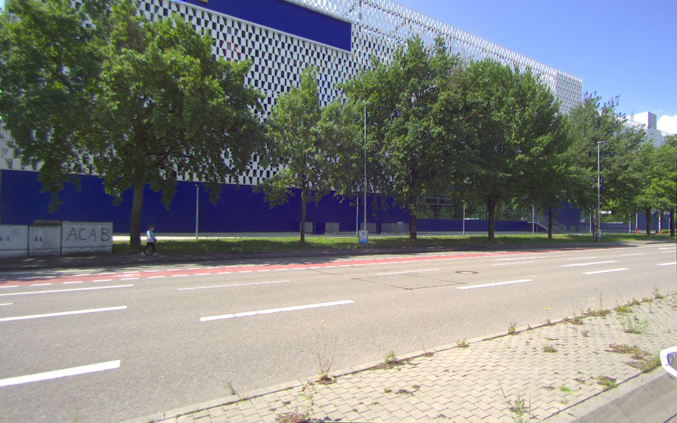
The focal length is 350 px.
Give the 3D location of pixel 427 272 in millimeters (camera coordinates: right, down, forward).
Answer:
(2849, 1832, 11379)

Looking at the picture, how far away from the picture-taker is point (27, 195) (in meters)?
27.2

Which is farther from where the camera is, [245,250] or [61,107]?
[245,250]

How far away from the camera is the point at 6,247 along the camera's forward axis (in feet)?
51.6

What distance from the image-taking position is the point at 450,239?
3335 cm

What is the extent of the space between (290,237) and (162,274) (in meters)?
17.0

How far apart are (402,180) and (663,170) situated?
146 ft

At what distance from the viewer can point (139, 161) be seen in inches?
741

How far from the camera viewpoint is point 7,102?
53.9 feet

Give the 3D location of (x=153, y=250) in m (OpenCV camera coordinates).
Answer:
(-9.64, 1.82, 17.84)

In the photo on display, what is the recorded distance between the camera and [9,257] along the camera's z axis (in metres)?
15.1

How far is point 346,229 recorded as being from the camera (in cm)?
4185

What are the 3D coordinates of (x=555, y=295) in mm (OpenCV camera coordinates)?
(4474, 1634, 7248)

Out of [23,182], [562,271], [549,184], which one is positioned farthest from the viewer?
[549,184]

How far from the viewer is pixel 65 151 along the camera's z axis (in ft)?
67.3

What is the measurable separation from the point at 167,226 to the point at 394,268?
26.7 meters

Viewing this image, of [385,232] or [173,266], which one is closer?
[173,266]

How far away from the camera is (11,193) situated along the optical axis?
26.7 m

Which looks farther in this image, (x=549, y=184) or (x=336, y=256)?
(x=549, y=184)

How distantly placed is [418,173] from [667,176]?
43832mm

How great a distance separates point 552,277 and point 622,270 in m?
3.52

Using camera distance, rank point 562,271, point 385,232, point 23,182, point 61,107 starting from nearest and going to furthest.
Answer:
point 562,271
point 61,107
point 23,182
point 385,232

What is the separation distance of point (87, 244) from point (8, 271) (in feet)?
18.1
